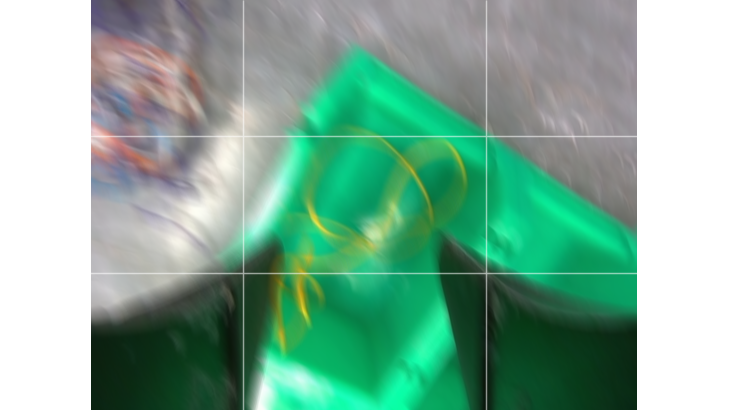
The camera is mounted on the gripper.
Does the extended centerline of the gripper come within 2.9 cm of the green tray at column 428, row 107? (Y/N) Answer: N.
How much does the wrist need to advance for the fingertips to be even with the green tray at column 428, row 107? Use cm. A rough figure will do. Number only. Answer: 9
